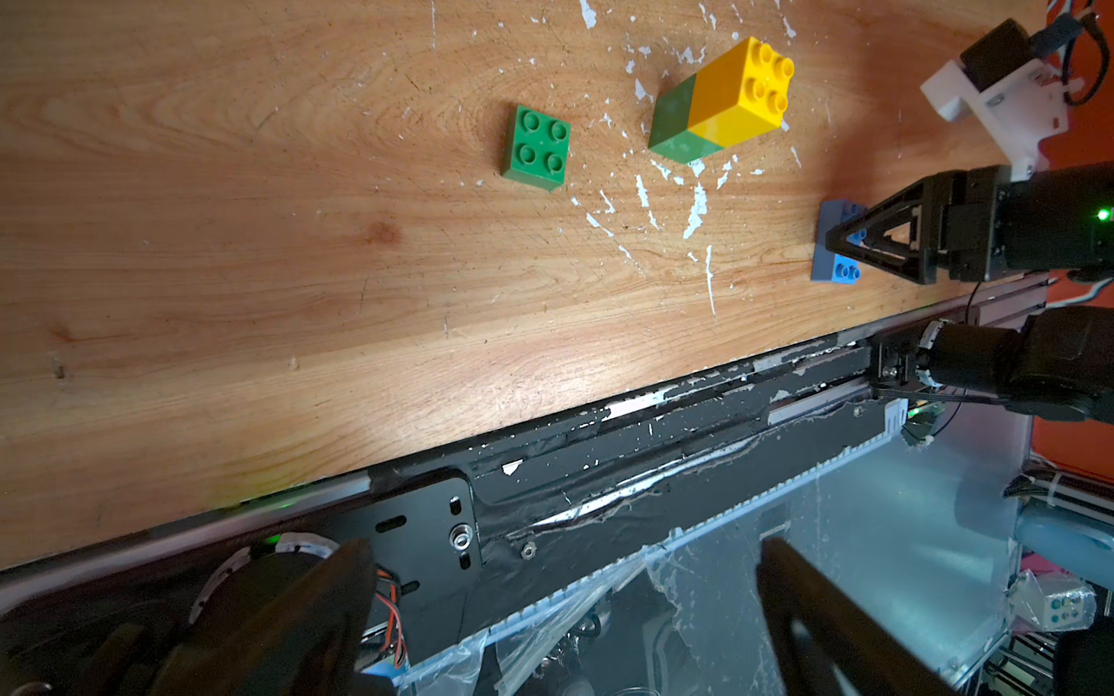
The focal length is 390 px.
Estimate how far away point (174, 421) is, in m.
0.18
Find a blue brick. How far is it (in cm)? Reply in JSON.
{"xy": [833, 269], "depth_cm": 32.7}
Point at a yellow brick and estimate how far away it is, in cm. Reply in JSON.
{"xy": [740, 95], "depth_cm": 19.5}
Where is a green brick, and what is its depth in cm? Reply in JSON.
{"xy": [535, 155], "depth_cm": 20.7}
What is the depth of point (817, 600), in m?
0.07
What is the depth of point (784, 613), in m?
0.08
